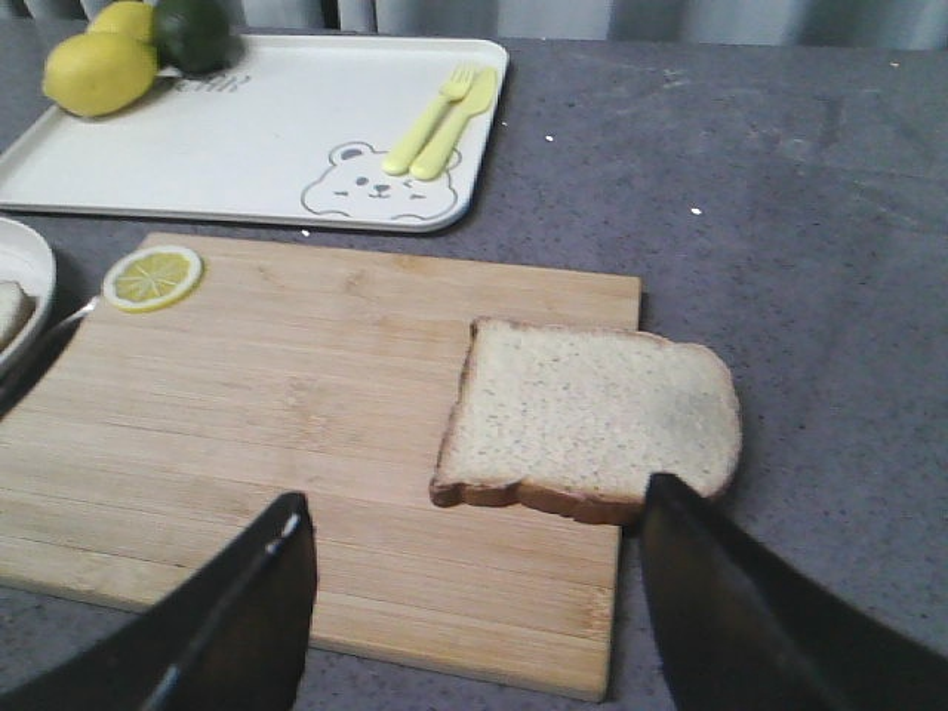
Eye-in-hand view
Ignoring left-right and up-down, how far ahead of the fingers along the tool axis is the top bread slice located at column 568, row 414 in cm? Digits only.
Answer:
22.2
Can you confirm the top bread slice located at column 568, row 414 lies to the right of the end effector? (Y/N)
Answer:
Y
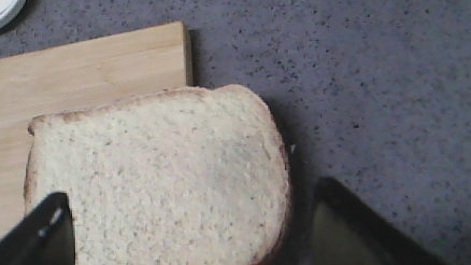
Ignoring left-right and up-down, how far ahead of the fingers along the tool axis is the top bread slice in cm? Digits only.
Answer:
13.1
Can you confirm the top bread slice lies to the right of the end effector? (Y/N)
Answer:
N
